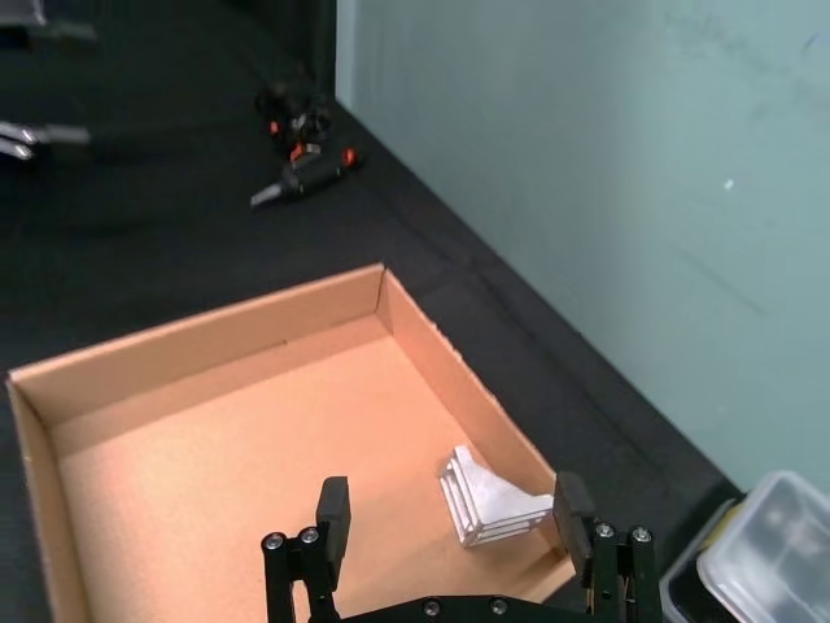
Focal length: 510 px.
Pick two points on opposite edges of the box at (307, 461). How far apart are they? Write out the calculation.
True span ~ 21.2 cm
Endpoints: (36, 515), (510, 422)
Span in pixels = sqrt((510 - 36)**2 + (515 - 422)**2) = 483 px
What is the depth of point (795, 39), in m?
0.433
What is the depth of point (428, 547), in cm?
25.2
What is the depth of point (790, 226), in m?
0.476
